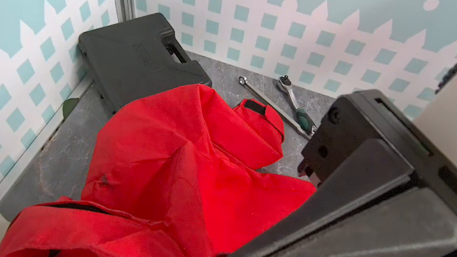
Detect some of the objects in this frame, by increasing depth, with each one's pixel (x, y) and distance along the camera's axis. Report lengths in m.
black plastic tool case: [129, 61], 0.558 m
metal wrench: [284, 83], 0.637 m

